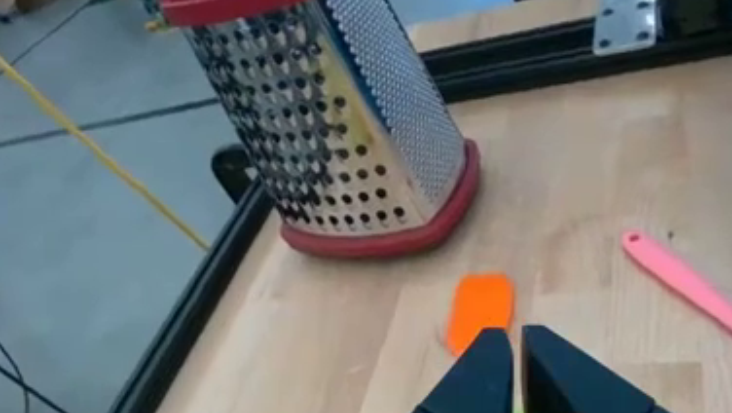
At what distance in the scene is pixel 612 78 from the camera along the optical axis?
50.6 centimetres

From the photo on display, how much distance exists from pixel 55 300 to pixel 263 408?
234.9cm

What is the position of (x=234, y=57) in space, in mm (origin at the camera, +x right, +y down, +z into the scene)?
(-76, -87, 390)

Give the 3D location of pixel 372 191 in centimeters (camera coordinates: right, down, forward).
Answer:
(0.6, -0.9, 41.9)

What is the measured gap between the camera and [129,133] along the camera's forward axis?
11.358ft

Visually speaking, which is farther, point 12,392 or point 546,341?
point 12,392

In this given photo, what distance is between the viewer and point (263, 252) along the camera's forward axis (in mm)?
532

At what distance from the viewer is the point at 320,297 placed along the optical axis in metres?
0.462

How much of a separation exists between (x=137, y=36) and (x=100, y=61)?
12.74 inches

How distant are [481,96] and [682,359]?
32.5 centimetres

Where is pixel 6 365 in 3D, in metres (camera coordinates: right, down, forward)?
(-1.208, 0.543, 2.277)

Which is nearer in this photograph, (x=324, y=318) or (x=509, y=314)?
(x=509, y=314)

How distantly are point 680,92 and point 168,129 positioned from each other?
3.090 meters

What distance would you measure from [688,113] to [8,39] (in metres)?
6.328

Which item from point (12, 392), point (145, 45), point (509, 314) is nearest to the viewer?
point (509, 314)

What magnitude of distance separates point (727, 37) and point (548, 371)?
479 mm

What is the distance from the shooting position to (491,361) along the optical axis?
0.087 meters

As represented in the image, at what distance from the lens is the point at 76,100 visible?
166.48 inches

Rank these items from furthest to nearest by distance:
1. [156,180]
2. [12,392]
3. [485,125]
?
[156,180] > [12,392] > [485,125]

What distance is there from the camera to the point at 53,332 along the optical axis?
2.323m

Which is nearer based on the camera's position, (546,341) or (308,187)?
(546,341)

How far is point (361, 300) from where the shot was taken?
0.440 metres

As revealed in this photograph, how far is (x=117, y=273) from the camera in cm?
244.0
